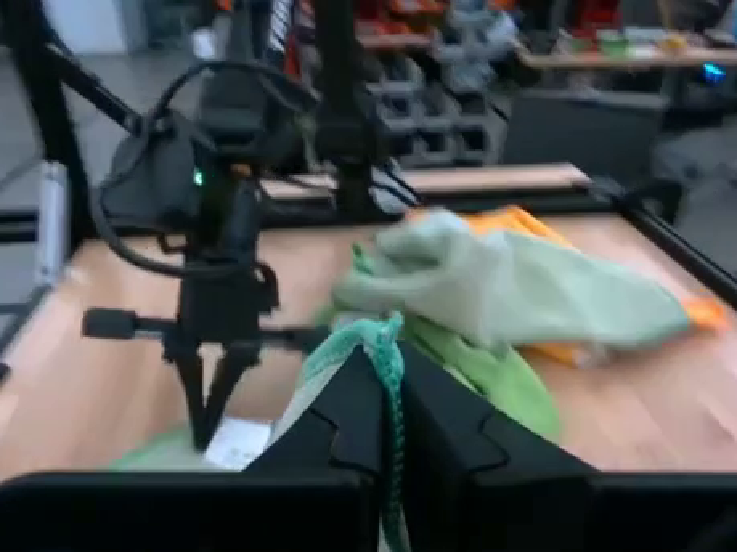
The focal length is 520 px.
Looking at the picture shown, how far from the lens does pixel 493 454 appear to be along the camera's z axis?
62mm

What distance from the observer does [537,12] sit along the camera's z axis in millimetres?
4068

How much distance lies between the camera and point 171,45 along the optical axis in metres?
5.44

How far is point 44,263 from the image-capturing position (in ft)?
1.88

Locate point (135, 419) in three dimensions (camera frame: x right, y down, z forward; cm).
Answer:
(-18.8, 11.6, 40.3)

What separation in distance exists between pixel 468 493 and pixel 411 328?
40.4cm

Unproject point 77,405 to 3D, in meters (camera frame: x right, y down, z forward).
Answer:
(-0.244, 0.108, 0.415)

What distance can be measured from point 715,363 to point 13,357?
63.8 centimetres

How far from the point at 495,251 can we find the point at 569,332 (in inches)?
3.68

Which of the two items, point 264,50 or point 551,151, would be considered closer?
point 264,50

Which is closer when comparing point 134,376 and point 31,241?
point 134,376

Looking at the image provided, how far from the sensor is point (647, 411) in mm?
426

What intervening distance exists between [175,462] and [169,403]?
0.238 feet

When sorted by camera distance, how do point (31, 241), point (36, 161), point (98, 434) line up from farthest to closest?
point (36, 161), point (31, 241), point (98, 434)

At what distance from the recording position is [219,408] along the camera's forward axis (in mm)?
382

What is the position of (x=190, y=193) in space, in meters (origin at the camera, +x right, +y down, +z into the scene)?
(-0.116, -0.054, 0.327)

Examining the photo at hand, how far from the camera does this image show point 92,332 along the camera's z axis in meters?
0.35

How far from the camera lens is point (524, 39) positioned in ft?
7.62

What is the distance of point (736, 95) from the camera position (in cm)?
304.4

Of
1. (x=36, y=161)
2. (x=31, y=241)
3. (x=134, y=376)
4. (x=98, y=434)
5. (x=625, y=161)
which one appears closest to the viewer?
(x=98, y=434)

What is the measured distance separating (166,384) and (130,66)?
5.56 metres

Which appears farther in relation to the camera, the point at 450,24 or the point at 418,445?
the point at 450,24

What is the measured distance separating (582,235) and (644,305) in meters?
0.21
